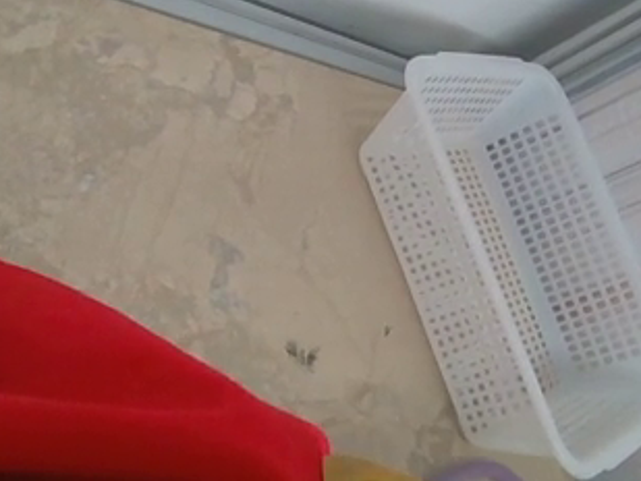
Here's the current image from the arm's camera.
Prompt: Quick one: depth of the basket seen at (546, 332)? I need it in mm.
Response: ~810mm

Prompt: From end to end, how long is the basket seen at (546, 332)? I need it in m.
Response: ~0.351m

